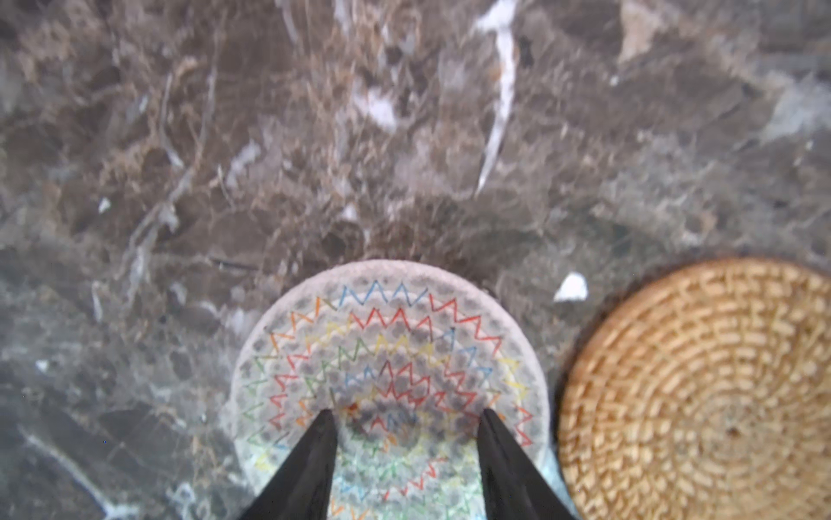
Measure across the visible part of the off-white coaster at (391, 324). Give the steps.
Actual size ≈ 11.0 cm
Edge pixels: (227, 428), (541, 367)
Apparent size = √((541 − 227)² + (428 − 367)²) = 320 px
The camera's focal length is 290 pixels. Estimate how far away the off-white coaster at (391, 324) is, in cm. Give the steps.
Distance = focal length × actual size ÷ apparent size = 290 × 11.0 ÷ 320 = 10.0 cm
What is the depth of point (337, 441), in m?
0.10
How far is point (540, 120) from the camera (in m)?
0.09
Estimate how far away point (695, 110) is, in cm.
8.8
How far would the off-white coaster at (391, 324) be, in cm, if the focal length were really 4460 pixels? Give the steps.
Distance = focal length × actual size ÷ apparent size = 4460 × 11.0 ÷ 320 = 153.3 cm
